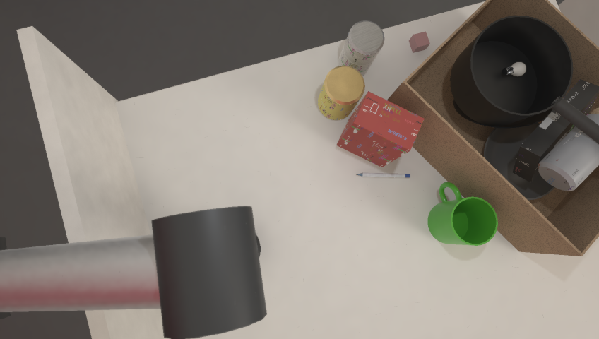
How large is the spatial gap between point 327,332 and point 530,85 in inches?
23.55

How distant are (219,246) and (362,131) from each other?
43.6 centimetres

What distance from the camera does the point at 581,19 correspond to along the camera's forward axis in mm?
1075

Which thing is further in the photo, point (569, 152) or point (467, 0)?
point (467, 0)

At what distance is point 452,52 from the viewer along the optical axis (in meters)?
0.883

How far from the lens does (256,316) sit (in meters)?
0.309

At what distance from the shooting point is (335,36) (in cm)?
184.8

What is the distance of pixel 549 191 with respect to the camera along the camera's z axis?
2.672ft

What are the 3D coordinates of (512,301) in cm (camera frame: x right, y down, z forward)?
(41.8, 26.0, 81.4)

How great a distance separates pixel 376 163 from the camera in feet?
2.707

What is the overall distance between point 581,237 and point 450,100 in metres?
0.347

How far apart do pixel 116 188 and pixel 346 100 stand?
414 mm

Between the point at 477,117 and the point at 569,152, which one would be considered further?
the point at 477,117

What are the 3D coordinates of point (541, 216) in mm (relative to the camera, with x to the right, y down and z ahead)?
(390, 76, 668)

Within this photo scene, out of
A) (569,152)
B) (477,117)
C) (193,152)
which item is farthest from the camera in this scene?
(193,152)

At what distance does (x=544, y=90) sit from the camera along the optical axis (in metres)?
0.745

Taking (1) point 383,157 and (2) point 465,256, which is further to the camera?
(2) point 465,256

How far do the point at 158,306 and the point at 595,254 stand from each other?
0.880m

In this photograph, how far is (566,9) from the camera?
3.642 feet

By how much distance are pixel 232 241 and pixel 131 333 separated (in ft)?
1.129

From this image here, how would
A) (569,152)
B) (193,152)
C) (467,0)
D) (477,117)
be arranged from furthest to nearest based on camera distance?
(467,0), (193,152), (477,117), (569,152)

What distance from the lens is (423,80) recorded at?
2.850 feet

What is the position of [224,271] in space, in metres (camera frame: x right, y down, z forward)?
(-0.054, 0.073, 0.299)
